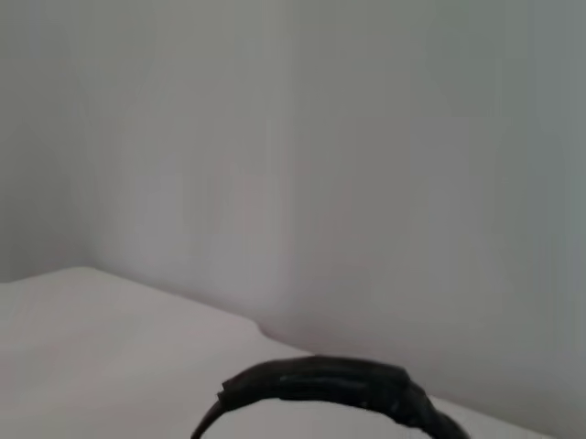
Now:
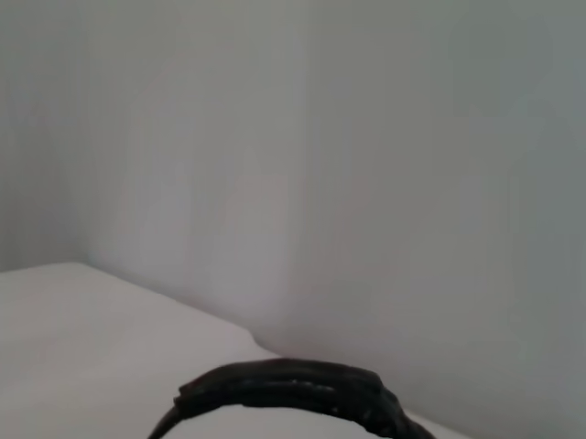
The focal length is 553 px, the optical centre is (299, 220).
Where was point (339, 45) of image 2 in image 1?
[317, 36]
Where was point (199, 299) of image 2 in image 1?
[203, 294]
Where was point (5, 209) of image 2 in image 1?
[9, 219]
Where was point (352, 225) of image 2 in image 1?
[345, 212]
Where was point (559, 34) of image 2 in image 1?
[529, 12]
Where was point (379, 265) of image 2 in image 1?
[373, 250]
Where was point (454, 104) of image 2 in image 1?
[433, 88]
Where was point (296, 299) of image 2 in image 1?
[296, 288]
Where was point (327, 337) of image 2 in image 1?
[329, 322]
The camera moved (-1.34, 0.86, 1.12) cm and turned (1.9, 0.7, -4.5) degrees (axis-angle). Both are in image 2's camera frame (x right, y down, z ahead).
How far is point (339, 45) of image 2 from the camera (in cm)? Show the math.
Match in image 1: (317, 36)
Lens distortion: small
Corrected for the turn = (317, 36) rotated by (-1.9, -0.7, 4.5) degrees = (324, 58)
Parallax in x = 324 − 339 = -15 px
Pixels from centre = 324 − 299 = 25 px
Depth = (focal length × move right − pixels from centre × move ahead) ÷ parallax = (553 × (-1.34) − 25 × 1.12) ÷ (-15) = (-741.02 − 28) ÷ (-15) = -769.02 ÷ (-15) = 51.3 cm
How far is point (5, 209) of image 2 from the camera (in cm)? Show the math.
Match in image 1: (9, 219)
Lens distortion: small
Corrected for the turn = (9, 219) rotated by (-1.9, -0.7, 4.5) degrees = (1, 214)
Parallax in y = 214 − 209 = 5 px, too small to triangulate
Depth by eye ≈ 106.4 cm
